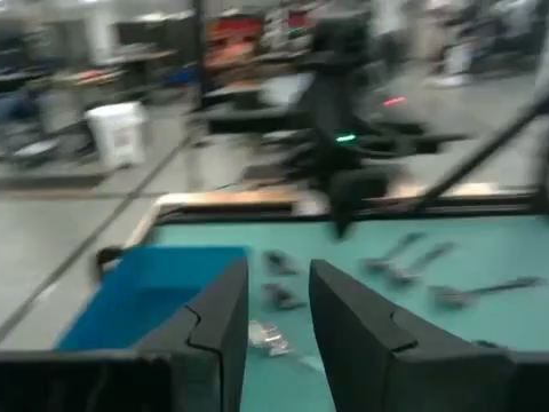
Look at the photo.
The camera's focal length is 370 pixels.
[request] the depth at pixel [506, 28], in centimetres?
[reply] About 467.9 centimetres
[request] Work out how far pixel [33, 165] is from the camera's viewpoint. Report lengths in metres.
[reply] About 3.914 metres
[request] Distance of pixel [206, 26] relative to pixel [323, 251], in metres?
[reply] About 0.741 metres
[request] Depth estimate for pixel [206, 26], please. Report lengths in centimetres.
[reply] About 101.5 centimetres
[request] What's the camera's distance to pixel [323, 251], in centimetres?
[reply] About 62.8 centimetres
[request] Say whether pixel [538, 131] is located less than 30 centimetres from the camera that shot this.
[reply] No
